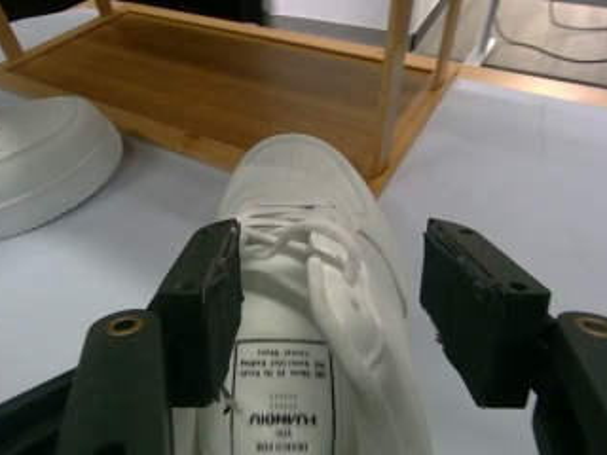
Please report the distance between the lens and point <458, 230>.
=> 9.8 centimetres
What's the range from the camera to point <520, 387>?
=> 7.6 centimetres
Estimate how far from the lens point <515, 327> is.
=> 7.2 centimetres
